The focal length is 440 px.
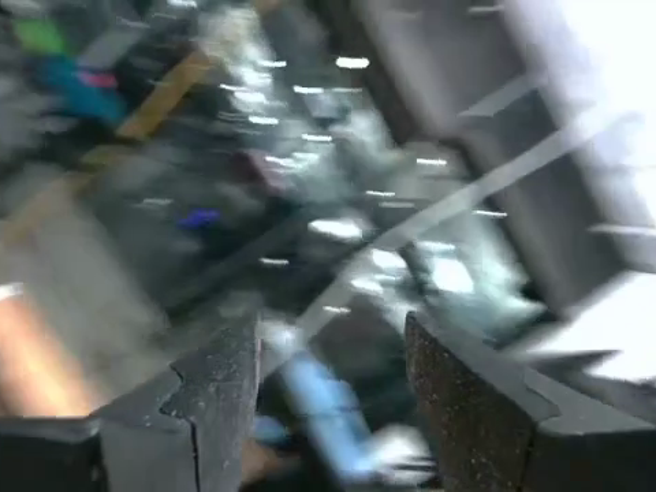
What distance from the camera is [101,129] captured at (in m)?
2.14

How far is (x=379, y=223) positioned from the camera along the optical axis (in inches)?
105.08

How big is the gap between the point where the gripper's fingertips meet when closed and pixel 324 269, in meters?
2.52

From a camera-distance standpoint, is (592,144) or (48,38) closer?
(48,38)

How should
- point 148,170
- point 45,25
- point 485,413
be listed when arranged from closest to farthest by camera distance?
point 485,413, point 45,25, point 148,170

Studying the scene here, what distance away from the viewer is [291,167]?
2601mm

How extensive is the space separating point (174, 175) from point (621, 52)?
245.9cm

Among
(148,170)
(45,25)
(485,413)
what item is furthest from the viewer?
(148,170)

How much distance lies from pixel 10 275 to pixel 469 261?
235.8 cm

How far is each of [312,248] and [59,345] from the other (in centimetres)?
141.2

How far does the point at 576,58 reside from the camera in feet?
8.65

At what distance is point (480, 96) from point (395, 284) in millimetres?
1181

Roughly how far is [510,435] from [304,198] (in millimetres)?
2576

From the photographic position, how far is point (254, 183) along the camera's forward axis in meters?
2.58

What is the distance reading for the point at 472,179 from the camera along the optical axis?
2696 mm

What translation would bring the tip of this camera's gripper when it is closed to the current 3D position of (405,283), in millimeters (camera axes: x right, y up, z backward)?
(452, -204, -2571)

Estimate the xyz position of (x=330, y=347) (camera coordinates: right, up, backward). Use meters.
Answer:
(0.007, -0.597, -2.599)

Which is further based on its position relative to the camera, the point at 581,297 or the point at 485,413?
the point at 581,297

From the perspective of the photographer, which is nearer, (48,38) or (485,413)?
(485,413)

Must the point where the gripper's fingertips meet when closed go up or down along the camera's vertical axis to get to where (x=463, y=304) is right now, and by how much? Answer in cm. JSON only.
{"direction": "down", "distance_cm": 33.2}

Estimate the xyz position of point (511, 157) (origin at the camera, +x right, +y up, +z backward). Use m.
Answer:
(1.044, 0.503, -2.627)

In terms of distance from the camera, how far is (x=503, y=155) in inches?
103.29

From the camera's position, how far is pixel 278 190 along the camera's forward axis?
8.511 feet

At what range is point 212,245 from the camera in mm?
2575

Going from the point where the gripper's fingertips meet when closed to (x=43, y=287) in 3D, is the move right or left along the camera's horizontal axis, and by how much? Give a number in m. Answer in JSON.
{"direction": "left", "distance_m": 1.211}

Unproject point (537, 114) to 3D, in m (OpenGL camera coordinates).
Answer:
(1.191, 0.753, -2.634)

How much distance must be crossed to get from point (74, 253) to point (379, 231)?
1.67 meters
